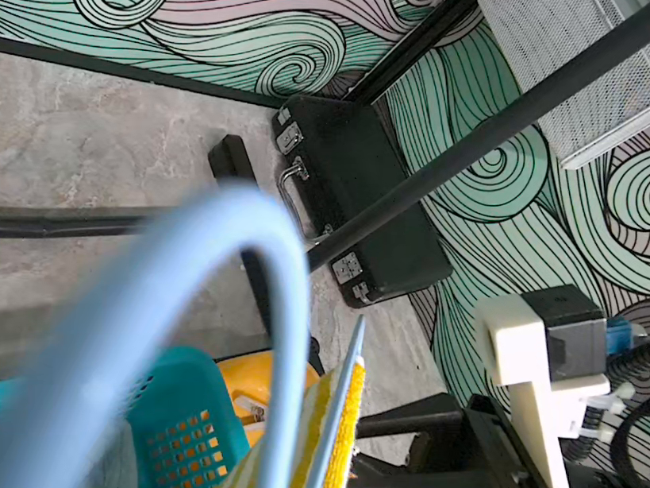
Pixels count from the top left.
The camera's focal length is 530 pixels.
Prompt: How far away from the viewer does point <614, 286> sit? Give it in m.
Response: 0.752 meters

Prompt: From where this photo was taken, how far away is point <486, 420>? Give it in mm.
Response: 298 millimeters

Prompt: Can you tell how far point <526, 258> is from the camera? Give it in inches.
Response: 32.2 inches

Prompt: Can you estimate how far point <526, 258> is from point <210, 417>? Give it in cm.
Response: 56.0 centimeters

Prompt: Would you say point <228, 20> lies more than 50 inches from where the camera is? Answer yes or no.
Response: no

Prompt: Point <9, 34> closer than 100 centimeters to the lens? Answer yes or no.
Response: yes

